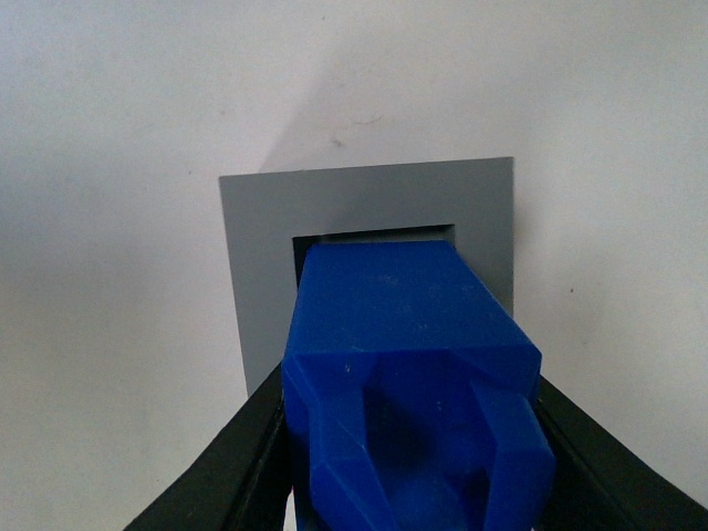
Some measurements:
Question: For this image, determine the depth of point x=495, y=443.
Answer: 2.6 in.

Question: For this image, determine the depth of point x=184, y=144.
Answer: 7.8 in.

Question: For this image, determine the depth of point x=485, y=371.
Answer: 2.9 in.

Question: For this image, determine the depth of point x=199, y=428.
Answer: 8.8 in.

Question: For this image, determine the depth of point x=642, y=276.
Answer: 9.6 in.

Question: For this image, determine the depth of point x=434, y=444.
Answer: 3.0 in.

